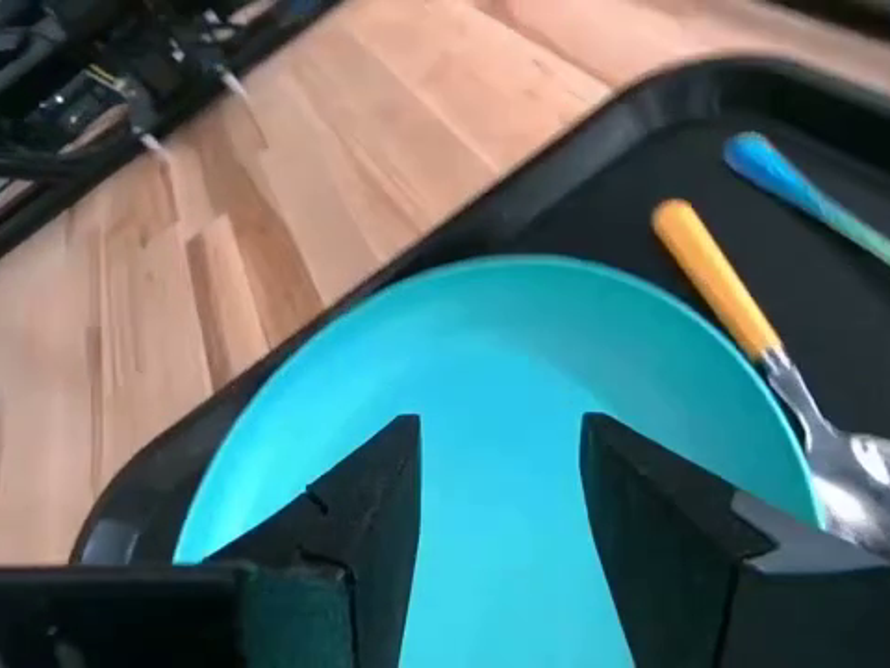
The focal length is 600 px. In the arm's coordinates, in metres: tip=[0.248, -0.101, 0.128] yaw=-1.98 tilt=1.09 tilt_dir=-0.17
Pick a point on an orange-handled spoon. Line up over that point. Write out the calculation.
Orange-handled spoon: at (718, 279)
Going straight down, the gripper lands at: (649, 616)
Error right in the picture ≈ 0.057 m
Error up in the picture ≈ 0.127 m
Picture right, in the arm's axes = (cos(yaw), sin(yaw)) = (cos(-1.98), sin(-1.98)) = (-0.398, -0.917)
Picture up, in the arm's axes = (-sin(yaw), cos(yaw)) = (0.917, -0.398)
Move = error right × picture right + error up × picture up = 0.057 × (-0.398, -0.917) + 0.127 × (0.917, -0.398) = (0.094, -0.103) m
Goal = tip + move = (0.248, -0.101) + (0.094, -0.103) = (0.342, -0.204) m
Length of the move = √(0.094² + (-0.103)²) = 0.139 m
Already lined up (within 0.02 m)? 0.139 ≥ 0.02, so no
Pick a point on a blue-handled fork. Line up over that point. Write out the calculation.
Blue-handled fork: at (848, 214)
Going straight down, the gripper lands at: (649, 616)
Error right in the picture ≈ 0.114 m
Error up in the picture ≈ 0.144 m
Picture right, in the arm's axes = (cos(yaw), sin(yaw)) = (cos(-1.98), sin(-1.98)) = (-0.398, -0.917)
Picture up, in the arm's axes = (-sin(yaw), cos(yaw)) = (0.917, -0.398)
Move = error right × picture right + error up × picture up = 0.114 × (-0.398, -0.917) + 0.144 × (0.917, -0.398) = (0.087, -0.162) m
Goal = tip + move = (0.248, -0.101) + (0.087, -0.162) = (0.335, -0.263) m
Length of the move = √(0.087² + (-0.162)²) = 0.184 m
Already lined up (within 0.02 m)? 0.184 ≥ 0.02, so no
